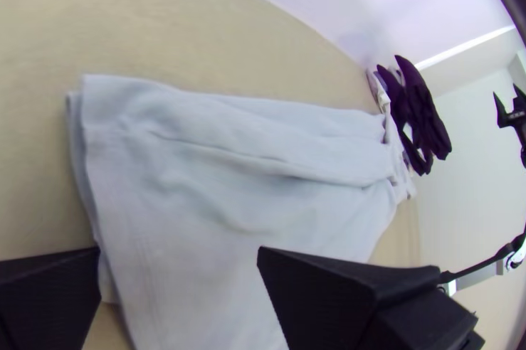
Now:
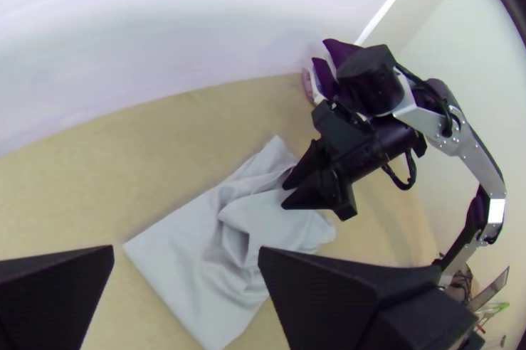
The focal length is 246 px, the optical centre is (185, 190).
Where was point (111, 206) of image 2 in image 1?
[255, 59]
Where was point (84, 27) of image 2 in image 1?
out of view
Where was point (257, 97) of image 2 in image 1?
[346, 65]
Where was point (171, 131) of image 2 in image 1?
[299, 39]
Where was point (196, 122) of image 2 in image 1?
[315, 48]
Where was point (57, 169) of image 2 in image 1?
out of view
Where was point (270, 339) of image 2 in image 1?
hidden
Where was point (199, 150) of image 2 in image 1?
[321, 71]
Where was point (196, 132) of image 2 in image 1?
[316, 55]
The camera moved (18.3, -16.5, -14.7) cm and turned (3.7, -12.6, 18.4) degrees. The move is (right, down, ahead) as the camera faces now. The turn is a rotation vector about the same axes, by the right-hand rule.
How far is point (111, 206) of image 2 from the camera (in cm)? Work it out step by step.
Match in image 1: (255, 59)
Lens distortion: too large to triangulate
Depth by eye ≈ 35.4 cm
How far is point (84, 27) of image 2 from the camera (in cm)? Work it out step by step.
Match in image 1: out of view, so can't triangulate
Depth by eye ≈ 31.5 cm
